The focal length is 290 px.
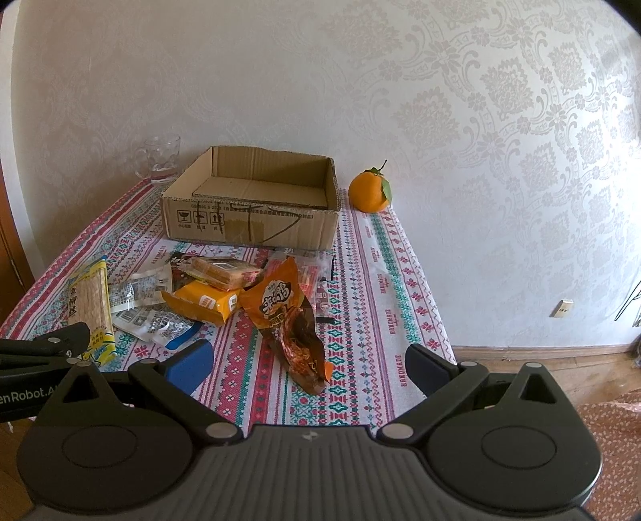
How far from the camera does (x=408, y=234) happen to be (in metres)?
0.705

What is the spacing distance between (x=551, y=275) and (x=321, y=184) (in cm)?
83.5

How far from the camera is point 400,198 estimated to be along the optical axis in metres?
0.652

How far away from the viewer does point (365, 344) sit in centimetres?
31.1

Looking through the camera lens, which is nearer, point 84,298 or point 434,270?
point 84,298

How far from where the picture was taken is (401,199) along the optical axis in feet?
2.138

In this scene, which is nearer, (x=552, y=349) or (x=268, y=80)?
(x=268, y=80)

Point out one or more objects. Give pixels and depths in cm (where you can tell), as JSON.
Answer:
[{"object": "glass mug", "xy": [158, 160]}, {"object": "orange", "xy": [371, 190], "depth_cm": 54.2}, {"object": "patterned tablecloth", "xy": [377, 289], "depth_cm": 39.0}, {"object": "yellow-orange pack", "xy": [204, 303], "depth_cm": 27.4}, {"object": "long yellow fish-strip pack", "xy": [90, 309], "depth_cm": 25.7}, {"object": "empty open cardboard box", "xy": [257, 204]}]

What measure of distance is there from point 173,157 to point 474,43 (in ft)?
2.252

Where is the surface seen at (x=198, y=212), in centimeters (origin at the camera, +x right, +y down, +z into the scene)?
(-15.1, -8.4, 37.8)

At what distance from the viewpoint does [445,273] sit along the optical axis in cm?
77.3

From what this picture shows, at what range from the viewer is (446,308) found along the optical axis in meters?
0.853

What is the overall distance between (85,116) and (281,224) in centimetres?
62.7

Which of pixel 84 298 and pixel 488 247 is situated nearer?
pixel 84 298

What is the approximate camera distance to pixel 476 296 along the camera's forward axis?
826mm

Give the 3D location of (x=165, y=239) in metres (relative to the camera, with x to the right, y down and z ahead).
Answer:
(-0.218, -0.054, 0.410)

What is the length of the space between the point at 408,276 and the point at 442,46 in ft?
1.593

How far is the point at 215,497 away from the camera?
0.036 m
